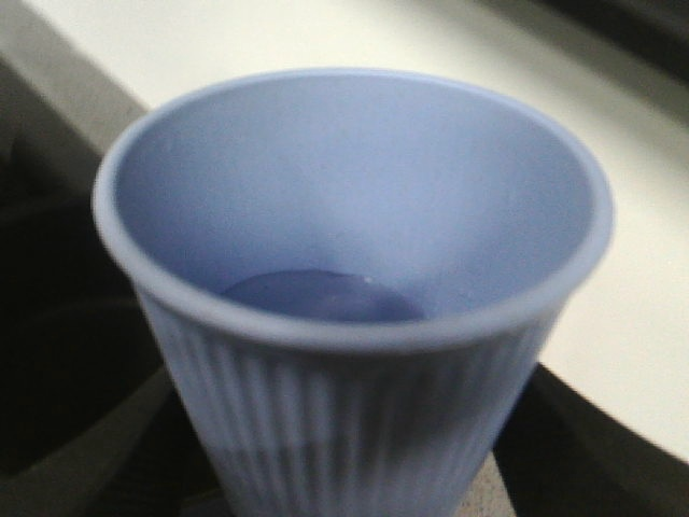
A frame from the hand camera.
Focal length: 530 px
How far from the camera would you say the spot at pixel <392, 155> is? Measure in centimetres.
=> 13.8 centimetres
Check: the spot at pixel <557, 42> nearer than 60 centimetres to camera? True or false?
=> true
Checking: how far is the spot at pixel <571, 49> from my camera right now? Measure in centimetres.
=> 34.9 centimetres
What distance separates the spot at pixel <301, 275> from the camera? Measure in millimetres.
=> 147 millimetres
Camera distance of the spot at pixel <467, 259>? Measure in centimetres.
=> 13.0 centimetres
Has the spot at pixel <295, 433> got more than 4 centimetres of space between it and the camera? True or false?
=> true
